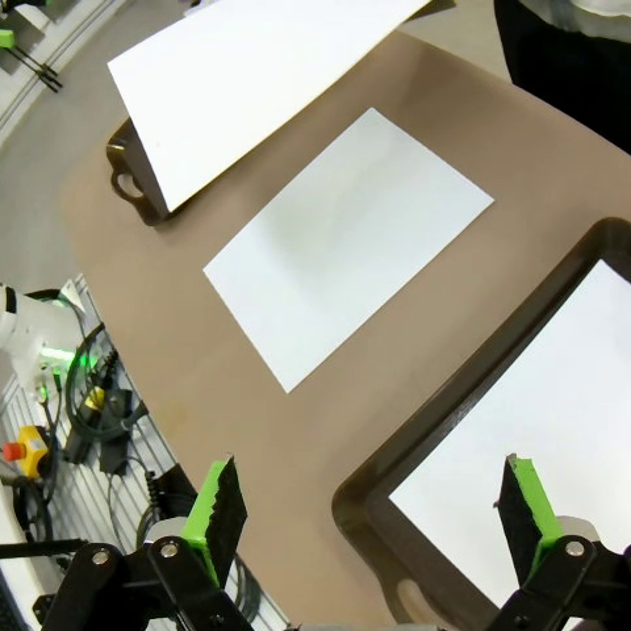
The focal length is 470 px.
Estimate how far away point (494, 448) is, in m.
0.403
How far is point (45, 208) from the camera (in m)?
2.378
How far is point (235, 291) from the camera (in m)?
0.545
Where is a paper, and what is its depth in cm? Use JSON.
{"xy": [373, 209], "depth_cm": 51.2}
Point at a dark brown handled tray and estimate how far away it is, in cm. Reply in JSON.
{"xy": [388, 542], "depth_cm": 41.0}
